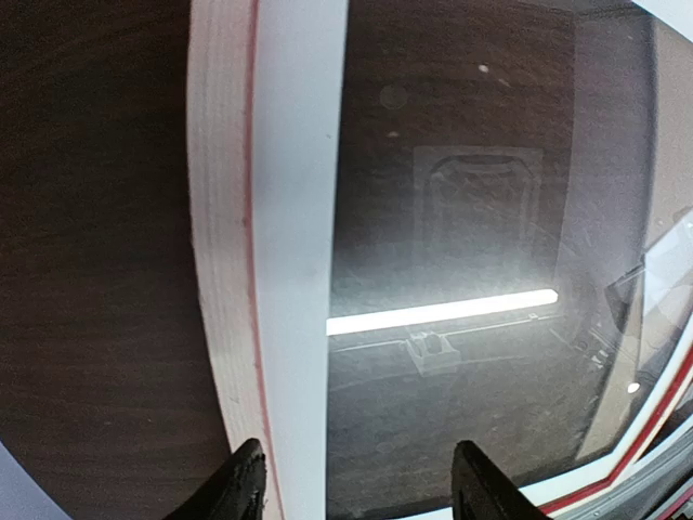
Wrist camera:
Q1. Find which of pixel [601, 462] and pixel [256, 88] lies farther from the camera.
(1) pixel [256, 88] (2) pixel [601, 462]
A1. (2) pixel [601, 462]

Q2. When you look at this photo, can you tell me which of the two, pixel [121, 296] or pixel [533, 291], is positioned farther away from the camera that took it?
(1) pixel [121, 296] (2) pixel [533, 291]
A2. (2) pixel [533, 291]

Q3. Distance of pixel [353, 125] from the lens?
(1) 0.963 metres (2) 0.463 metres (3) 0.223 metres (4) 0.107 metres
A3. (4) 0.107 metres

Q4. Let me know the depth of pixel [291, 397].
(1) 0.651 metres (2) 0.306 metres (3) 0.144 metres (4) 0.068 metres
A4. (3) 0.144 metres

